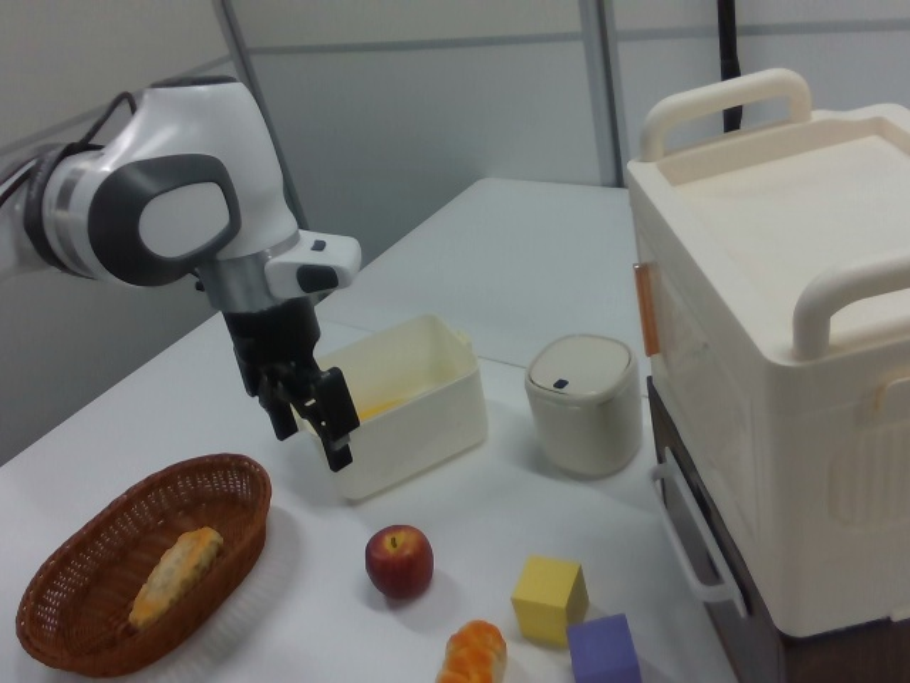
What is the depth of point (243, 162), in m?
0.651
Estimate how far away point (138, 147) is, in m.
0.604
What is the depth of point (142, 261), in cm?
59.7
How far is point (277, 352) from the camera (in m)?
0.723
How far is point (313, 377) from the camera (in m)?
0.730
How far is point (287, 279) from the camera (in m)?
0.692
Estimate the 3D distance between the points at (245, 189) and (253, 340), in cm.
13.0
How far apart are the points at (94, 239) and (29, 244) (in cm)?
9.9
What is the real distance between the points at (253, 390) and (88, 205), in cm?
28.6
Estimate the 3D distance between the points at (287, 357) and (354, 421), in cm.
7.9
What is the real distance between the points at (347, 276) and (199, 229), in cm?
12.7
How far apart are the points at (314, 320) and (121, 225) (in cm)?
20.4
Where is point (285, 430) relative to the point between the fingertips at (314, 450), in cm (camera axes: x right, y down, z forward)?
-3.3, -1.6, 2.5
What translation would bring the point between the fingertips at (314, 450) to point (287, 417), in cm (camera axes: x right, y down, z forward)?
-3.0, -2.9, 2.4
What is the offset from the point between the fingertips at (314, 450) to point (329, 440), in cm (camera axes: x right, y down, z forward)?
2.1, -1.6, -5.5
